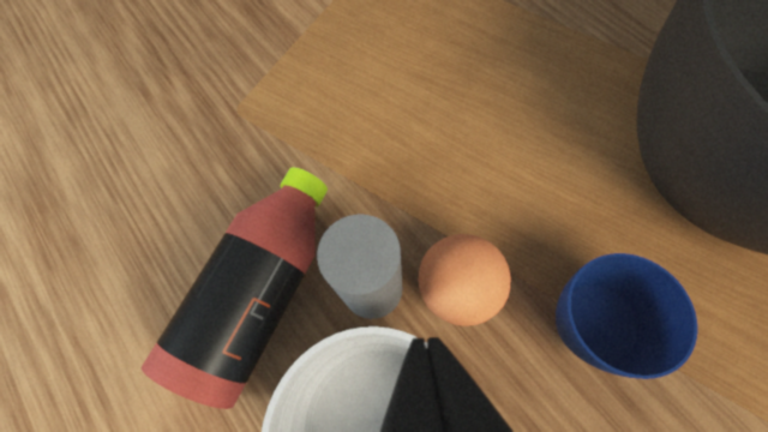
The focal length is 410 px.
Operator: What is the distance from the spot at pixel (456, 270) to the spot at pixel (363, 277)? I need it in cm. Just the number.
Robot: 6.0
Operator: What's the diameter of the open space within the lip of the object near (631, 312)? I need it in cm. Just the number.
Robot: 6.4
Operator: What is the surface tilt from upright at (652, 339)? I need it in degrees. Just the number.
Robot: 13
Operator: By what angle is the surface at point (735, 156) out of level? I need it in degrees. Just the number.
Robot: 87
